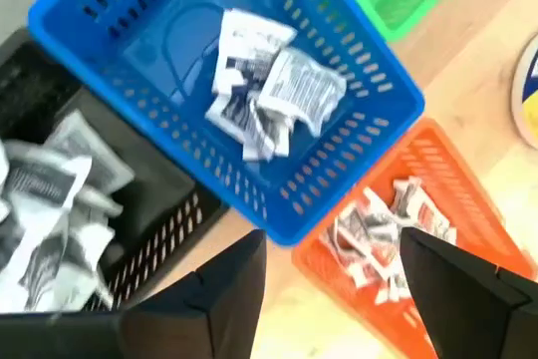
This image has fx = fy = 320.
The end effector points straight at the black basket at (32, 93) after shifting 5.6 inches left and 1.7 inches up.
The end effector points straight at the blue basket at (135, 45) after shifting 4.1 inches left and 2.6 inches up.
The end effector points straight at the small white packet at (74, 140) after shifting 5.5 inches left and 0.6 inches up.
Counting only the direction the gripper points, the small white packet at (74, 140) is ahead of the jaw tips by 3.2 inches.
Along the gripper's pointing direction, the blue basket at (135, 45) lies ahead of the fingertips by 4.0 inches.
